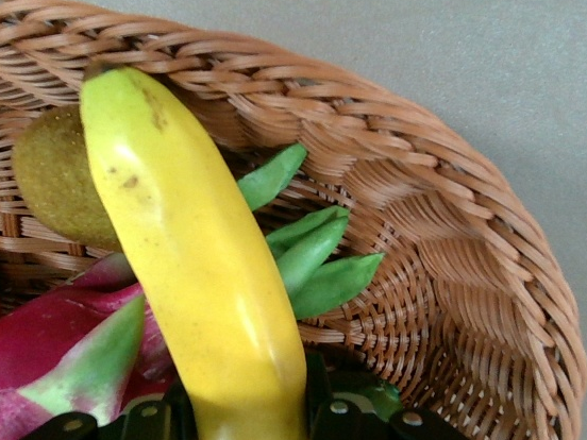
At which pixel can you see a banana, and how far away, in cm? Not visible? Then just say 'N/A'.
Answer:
(200, 275), 10.5 centimetres
